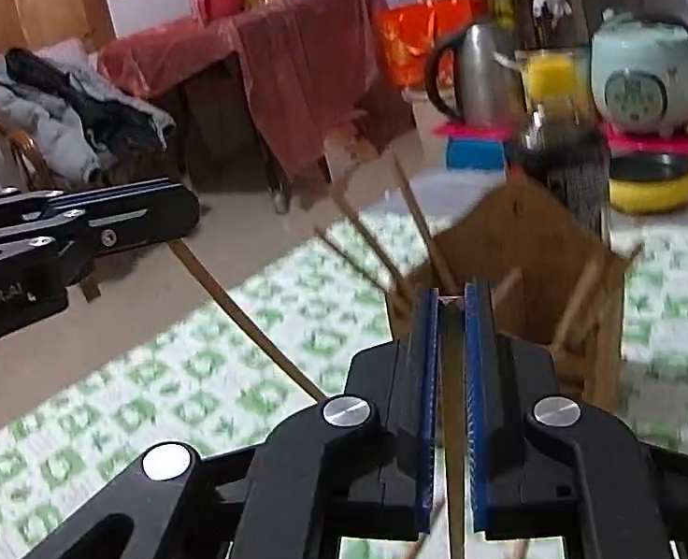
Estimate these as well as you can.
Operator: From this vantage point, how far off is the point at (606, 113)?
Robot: 0.95 metres or so.
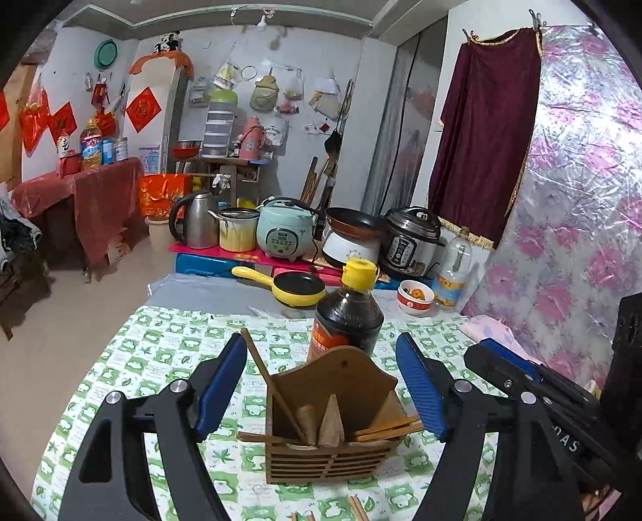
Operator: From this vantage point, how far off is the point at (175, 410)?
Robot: 0.07 metres or so.
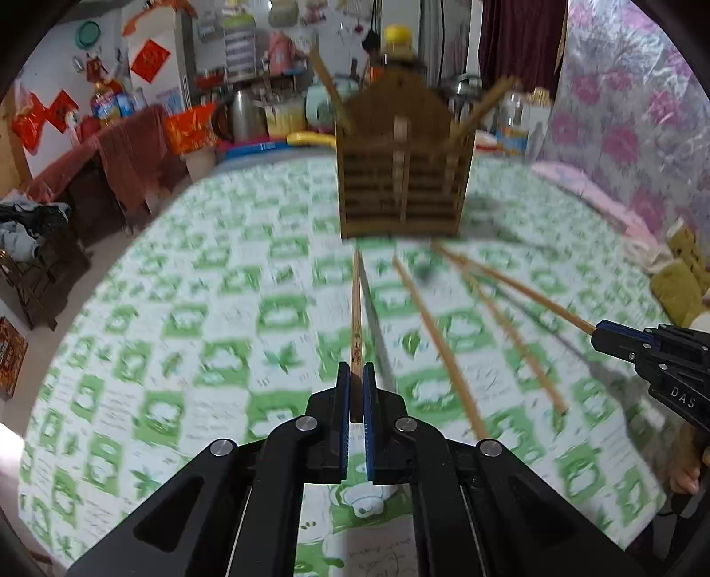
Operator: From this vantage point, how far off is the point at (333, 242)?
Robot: 0.30 metres or so.
